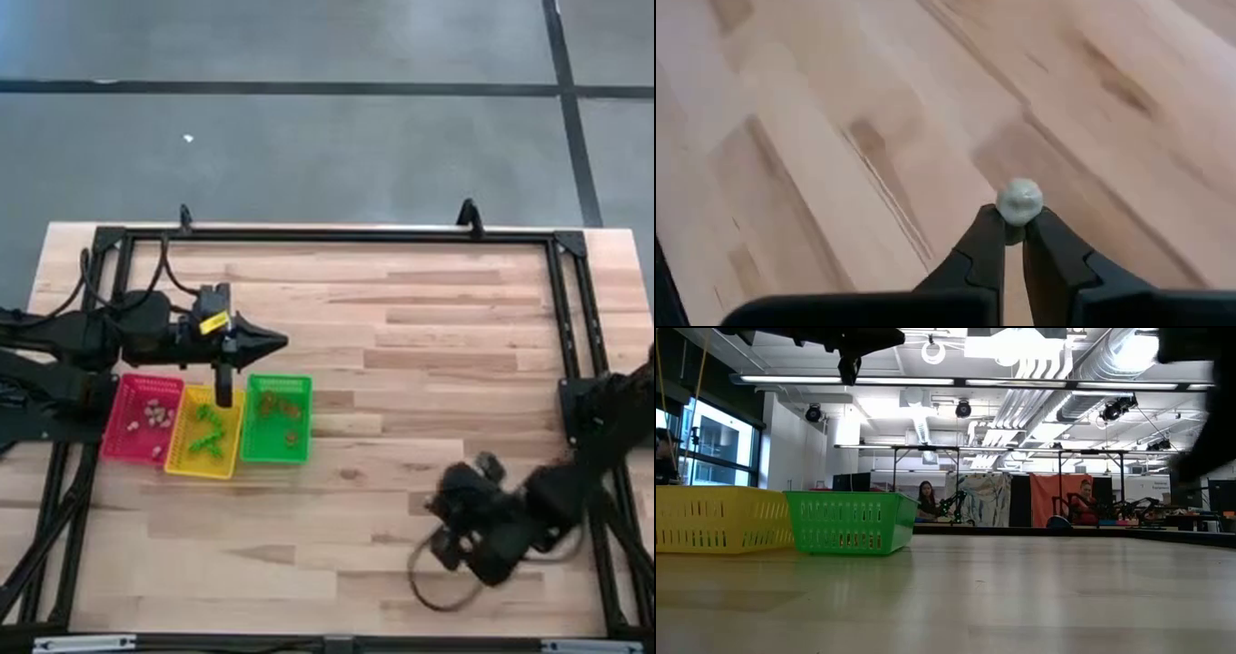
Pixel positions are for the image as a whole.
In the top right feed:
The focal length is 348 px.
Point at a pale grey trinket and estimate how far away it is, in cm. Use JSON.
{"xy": [1019, 197], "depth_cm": 9.8}
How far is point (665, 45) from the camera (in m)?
0.269
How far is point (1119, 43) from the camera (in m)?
0.181
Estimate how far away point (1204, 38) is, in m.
0.171
